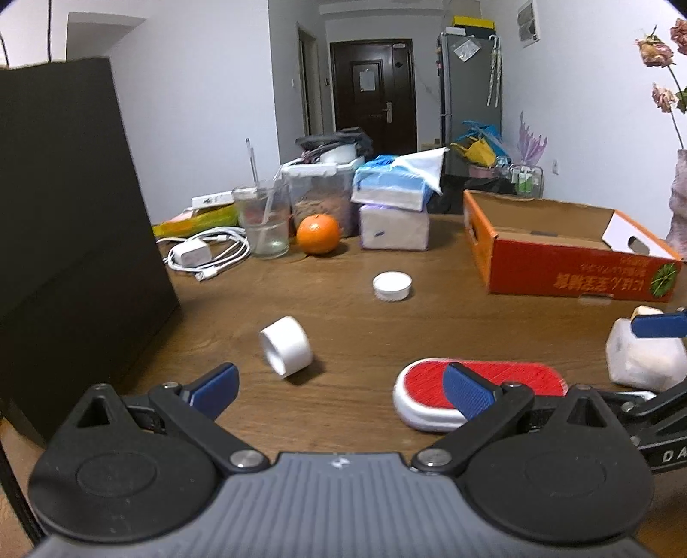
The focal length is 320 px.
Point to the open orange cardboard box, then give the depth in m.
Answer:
(571,262), 0.299 m

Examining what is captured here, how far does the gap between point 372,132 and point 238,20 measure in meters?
2.690

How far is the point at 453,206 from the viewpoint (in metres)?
1.470

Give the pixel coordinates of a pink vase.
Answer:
(679, 206)

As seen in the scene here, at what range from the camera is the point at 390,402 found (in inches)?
9.05

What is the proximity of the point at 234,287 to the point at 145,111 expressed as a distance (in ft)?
10.417

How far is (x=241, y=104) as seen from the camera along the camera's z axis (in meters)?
2.298

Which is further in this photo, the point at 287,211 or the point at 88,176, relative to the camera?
the point at 287,211

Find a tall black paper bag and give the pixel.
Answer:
(65, 241)

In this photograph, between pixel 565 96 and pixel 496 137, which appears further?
pixel 496 137

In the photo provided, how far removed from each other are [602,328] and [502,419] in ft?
1.038

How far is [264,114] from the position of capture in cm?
233.0

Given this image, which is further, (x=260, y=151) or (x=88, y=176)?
(x=260, y=151)

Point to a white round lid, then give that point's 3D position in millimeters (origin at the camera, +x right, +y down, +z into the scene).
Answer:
[392, 286], at (55, 0, 350)

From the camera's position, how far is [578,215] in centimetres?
46.2

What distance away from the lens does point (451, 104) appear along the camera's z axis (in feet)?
8.002

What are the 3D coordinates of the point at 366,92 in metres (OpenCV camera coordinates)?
(0.350, -2.744, 3.960)

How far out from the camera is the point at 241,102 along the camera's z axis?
2.290 meters

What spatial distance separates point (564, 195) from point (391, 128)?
129.39 inches

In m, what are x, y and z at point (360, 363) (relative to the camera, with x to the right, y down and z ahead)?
(0.015, 0.066, 0.270)

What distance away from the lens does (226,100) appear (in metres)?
2.283

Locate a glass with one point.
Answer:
[262,223]
